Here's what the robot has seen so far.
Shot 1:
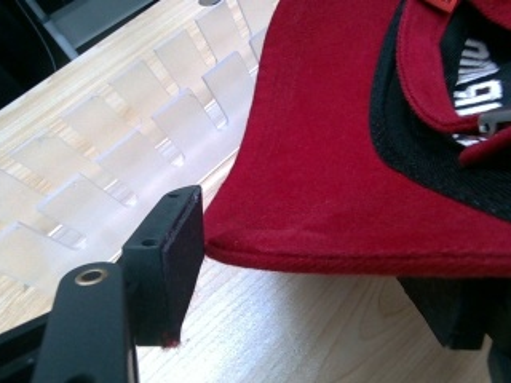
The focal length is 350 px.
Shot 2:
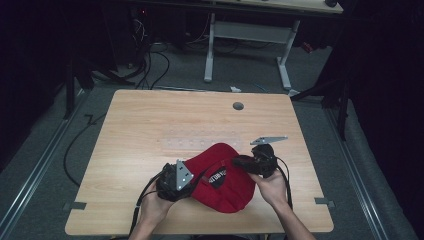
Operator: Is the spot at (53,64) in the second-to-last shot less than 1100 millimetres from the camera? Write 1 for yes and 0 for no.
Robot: 0
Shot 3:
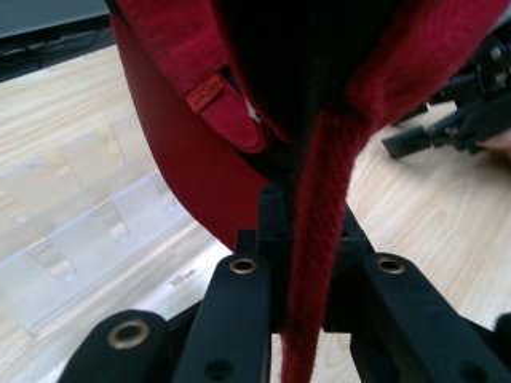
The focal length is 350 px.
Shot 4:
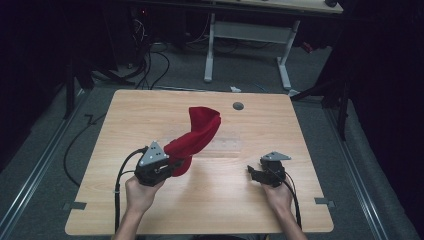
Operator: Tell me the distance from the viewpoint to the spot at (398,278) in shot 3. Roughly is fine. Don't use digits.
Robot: sixty-eight millimetres
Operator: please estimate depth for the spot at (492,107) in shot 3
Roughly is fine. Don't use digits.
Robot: two hundred sixty-four millimetres
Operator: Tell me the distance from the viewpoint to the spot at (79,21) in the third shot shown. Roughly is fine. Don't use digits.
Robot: one thousand seven hundred eighty-three millimetres
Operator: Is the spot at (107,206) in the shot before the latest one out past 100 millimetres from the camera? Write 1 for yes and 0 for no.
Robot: 1
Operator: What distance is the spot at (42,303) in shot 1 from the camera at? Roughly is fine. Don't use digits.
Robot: two hundred twenty-nine millimetres
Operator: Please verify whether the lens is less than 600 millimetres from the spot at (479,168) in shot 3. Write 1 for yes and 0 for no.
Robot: 1
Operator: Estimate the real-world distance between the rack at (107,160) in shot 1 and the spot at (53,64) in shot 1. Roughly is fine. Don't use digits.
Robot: one thousand eight hundred twenty-seven millimetres
